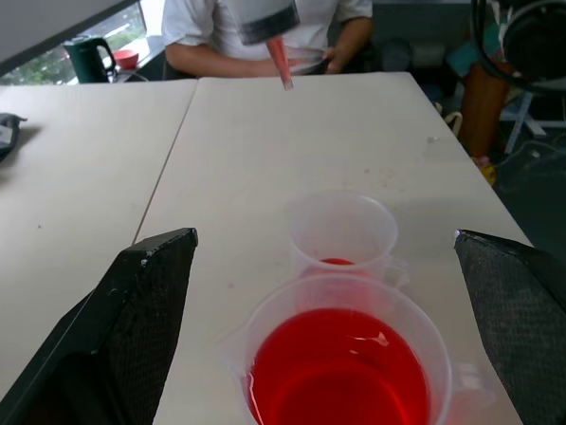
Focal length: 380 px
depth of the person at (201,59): 93.1 centimetres
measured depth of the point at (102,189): 45.3 centimetres
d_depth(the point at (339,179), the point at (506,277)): 36.9 centimetres
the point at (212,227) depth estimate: 39.1 centimetres
